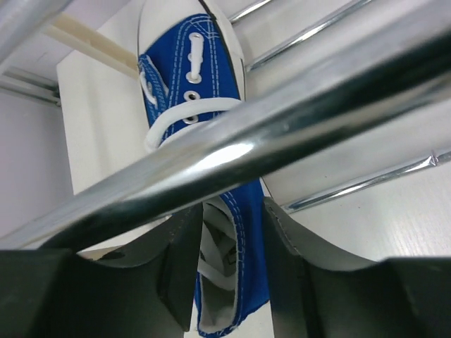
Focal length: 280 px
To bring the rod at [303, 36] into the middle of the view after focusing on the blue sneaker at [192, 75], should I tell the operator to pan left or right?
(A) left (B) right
(B)
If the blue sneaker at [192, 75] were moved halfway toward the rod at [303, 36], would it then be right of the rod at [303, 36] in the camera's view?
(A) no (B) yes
(A)
